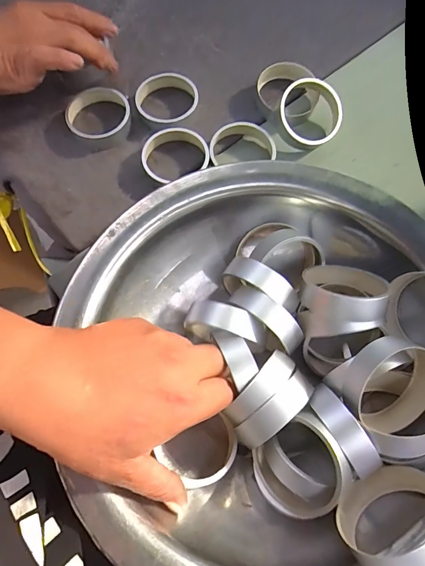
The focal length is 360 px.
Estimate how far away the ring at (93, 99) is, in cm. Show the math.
Edge pixels: (65, 113), (130, 113)
Physical size ~ 6.9 cm
Apparent size = 130 - 65 = 65 px
Depth = focal length * physical size / apparent size = 360 * 6.9 / 65 = 38.2 cm
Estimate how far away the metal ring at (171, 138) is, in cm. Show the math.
Edge pixels: (140, 156), (209, 156)
Physical size ~ 6.8 cm
Apparent size = 209 - 140 = 69 px
Depth = focal length * physical size / apparent size = 360 * 6.8 / 69 = 35.5 cm
